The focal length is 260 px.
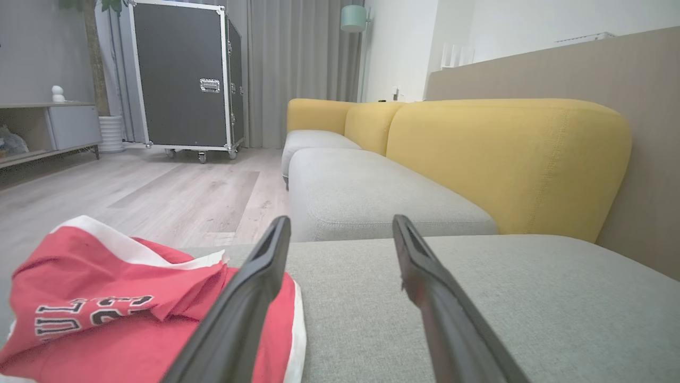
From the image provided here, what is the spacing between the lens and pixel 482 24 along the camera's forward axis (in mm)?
1640

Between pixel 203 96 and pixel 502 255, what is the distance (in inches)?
98.63

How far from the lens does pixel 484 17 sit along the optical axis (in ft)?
5.296

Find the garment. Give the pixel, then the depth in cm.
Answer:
(105, 308), 15.7 cm

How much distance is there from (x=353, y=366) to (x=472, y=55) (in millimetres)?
2078

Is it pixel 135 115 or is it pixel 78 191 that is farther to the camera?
pixel 135 115

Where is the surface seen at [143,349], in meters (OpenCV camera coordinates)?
(-0.118, 0.088, 0.150)

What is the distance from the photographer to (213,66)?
2.148 m

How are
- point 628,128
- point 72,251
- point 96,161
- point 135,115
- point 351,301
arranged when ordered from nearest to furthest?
point 72,251 < point 351,301 < point 628,128 < point 96,161 < point 135,115

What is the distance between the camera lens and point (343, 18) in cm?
279.1

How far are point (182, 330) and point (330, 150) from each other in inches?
51.82

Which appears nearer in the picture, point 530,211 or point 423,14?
point 530,211

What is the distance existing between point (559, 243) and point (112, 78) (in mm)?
4184

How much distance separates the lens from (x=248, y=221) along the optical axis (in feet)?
4.421

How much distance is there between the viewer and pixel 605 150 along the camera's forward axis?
649 millimetres

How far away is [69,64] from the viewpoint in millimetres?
2228

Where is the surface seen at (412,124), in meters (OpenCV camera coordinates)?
(0.382, -0.415, 1.371)

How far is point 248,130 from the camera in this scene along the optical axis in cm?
338.4
